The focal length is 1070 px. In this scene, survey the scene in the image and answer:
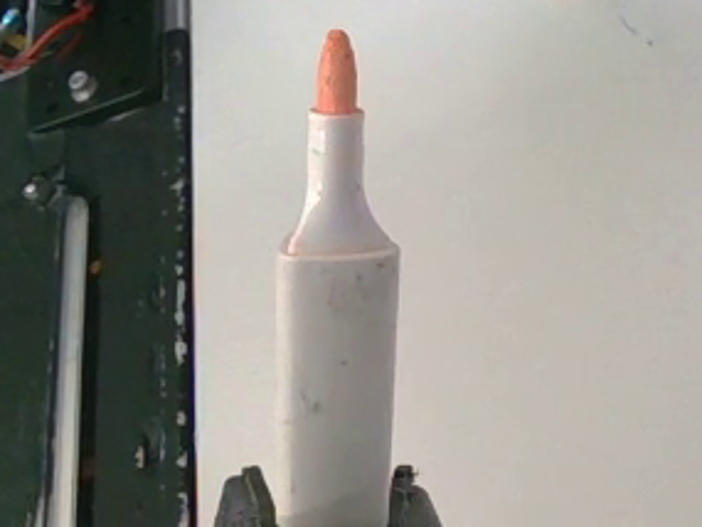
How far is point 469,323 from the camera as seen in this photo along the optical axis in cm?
38.5

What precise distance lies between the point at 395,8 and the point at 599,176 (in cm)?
13.4

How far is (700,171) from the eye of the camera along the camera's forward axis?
1.255ft

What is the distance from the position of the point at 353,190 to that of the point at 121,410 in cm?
33.6

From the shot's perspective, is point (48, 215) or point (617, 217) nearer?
point (617, 217)

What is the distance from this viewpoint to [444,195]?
417mm

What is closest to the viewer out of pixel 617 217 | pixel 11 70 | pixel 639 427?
pixel 639 427

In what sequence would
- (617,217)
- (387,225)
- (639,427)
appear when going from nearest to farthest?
(639,427), (617,217), (387,225)

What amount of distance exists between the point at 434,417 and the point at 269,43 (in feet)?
0.685

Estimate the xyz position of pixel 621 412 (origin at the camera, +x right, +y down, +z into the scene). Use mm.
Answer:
(89, 49, 347)

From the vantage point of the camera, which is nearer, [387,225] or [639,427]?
[639,427]

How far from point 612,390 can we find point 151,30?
288 millimetres

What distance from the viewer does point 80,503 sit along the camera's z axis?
0.409m

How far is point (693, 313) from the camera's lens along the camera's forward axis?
35.6cm

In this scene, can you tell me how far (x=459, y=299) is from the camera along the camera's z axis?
1.284ft

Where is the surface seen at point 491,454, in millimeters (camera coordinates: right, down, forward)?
(48, 65, 356)

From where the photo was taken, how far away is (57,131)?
51.5 cm

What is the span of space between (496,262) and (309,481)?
0.945 ft

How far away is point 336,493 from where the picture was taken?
113 mm

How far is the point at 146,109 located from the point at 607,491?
0.931 feet

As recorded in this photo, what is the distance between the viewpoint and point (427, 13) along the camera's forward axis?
46.9 cm

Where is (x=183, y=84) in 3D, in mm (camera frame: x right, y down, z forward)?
(-77, -81, 503)

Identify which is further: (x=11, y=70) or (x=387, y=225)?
(x=11, y=70)
